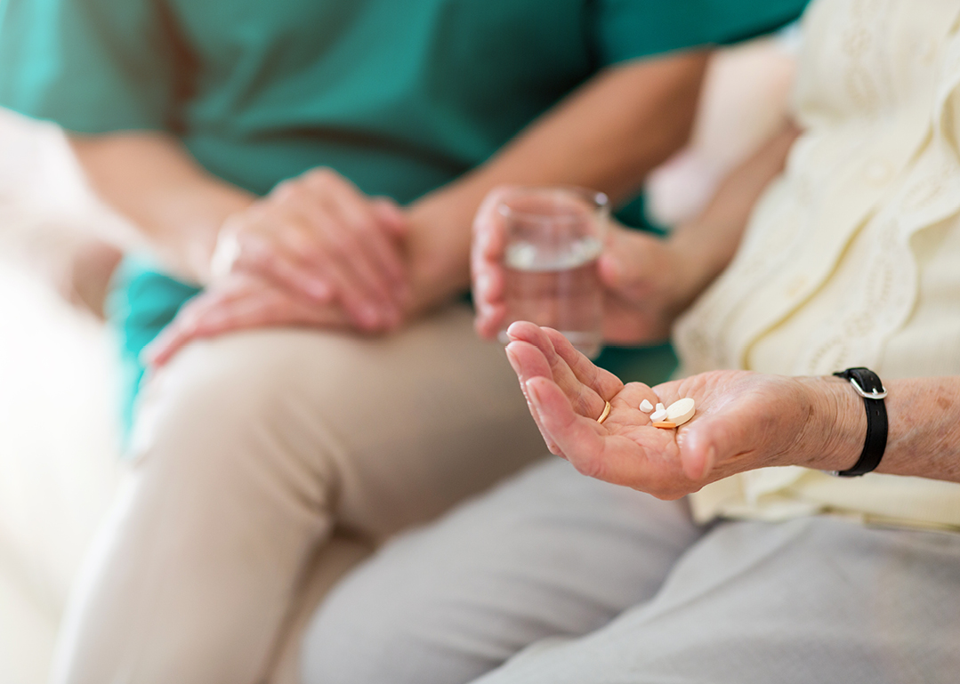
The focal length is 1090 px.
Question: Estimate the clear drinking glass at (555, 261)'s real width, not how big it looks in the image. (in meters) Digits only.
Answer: 0.057

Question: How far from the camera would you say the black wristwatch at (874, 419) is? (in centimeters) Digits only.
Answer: 50.0

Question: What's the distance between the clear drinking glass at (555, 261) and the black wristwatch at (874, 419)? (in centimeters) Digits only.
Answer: 22.4

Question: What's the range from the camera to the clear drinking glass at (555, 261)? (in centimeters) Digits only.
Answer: 65.8

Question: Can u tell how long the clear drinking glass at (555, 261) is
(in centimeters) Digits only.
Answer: 10.2

